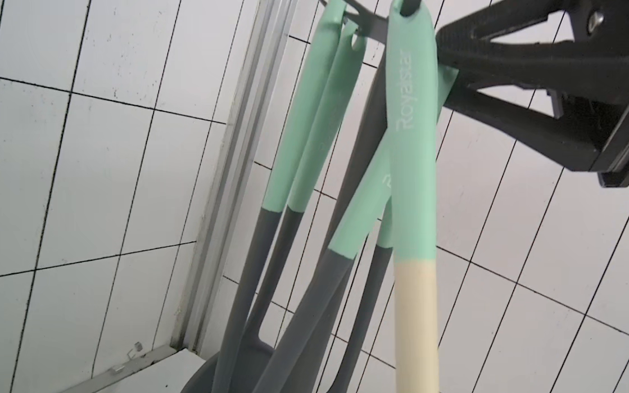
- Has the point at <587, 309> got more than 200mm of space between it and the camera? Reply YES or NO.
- YES
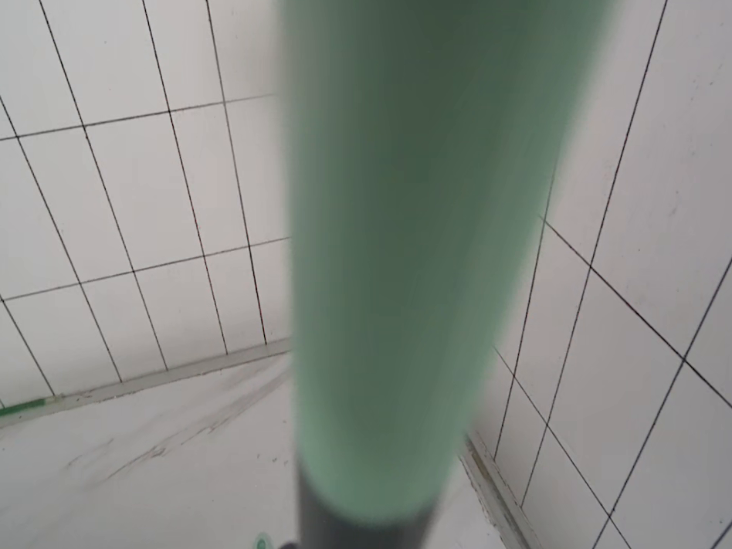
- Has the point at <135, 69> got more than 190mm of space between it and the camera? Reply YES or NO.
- YES
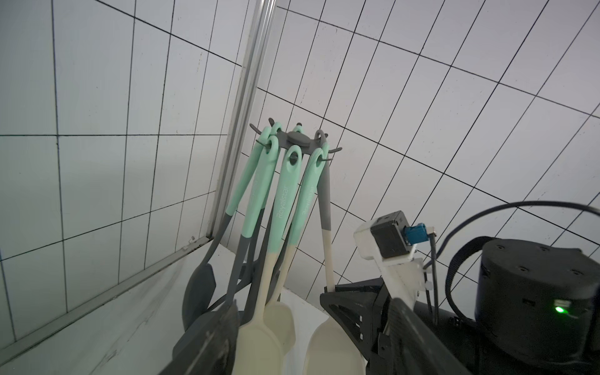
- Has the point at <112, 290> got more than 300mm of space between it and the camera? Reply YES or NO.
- YES
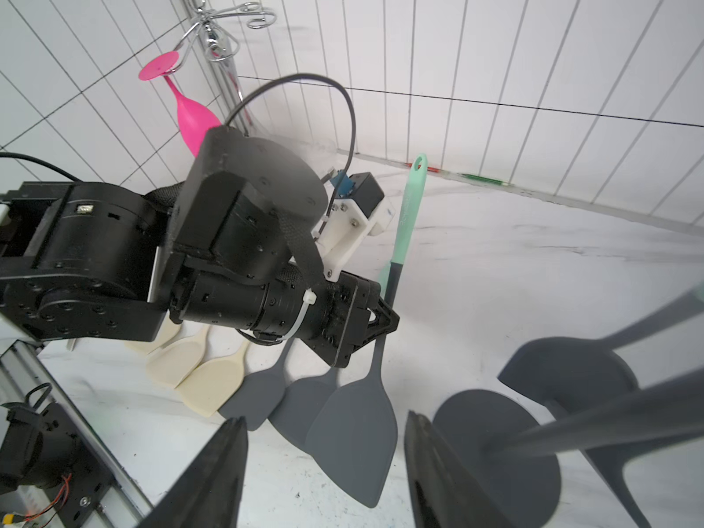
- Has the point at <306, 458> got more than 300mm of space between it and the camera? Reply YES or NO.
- YES
